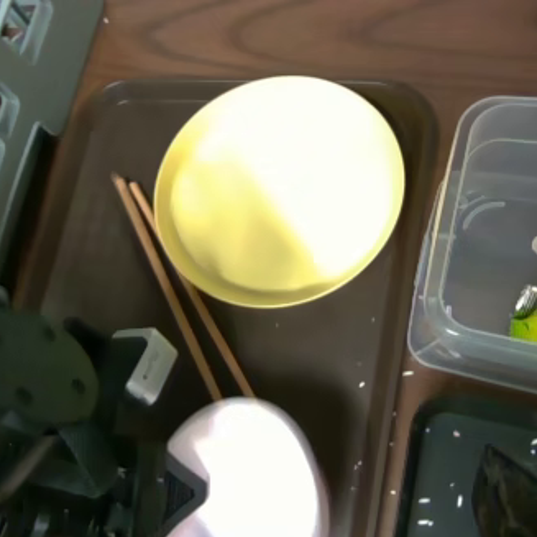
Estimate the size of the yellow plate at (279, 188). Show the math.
True span ~ 18.5 cm
Edge pixels: (155, 192), (403, 192)
Span in the image = 403 - 155 = 248 px
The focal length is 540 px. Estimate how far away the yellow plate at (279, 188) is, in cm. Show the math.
Depth = focal length * true span / span in the image = 540 * 18.5 / 248 = 40.3 cm
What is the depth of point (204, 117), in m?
0.429
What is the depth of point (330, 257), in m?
0.385
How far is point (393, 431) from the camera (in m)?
0.343
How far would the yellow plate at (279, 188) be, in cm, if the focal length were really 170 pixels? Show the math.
Depth = focal length * true span / span in the image = 170 * 18.5 / 248 = 12.7 cm
